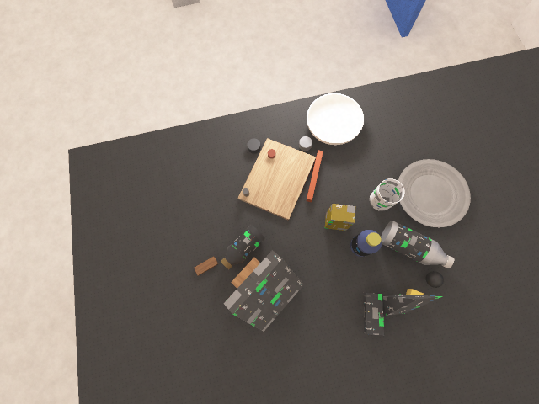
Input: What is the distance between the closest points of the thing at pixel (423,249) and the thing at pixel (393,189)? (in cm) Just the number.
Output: 3.4
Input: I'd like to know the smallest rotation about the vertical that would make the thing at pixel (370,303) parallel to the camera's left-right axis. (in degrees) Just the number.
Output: 87
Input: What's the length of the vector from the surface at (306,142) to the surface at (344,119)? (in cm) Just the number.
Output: 14.1
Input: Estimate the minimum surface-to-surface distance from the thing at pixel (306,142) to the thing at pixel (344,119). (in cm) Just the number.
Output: 1.1
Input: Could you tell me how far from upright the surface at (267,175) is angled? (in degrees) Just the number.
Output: 90
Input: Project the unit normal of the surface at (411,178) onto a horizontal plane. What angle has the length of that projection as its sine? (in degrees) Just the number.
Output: 18
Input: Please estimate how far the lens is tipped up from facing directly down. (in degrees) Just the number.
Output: 16
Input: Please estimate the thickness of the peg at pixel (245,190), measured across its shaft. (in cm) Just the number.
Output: 1.8
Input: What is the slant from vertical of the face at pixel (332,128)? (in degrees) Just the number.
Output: 90
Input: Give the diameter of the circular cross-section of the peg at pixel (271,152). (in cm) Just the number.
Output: 2.3
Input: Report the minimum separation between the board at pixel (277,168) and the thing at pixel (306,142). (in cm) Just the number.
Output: 0.9
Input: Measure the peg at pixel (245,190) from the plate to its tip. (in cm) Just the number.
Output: 2.8
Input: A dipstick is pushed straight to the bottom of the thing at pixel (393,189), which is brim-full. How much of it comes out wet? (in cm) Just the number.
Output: 7.9
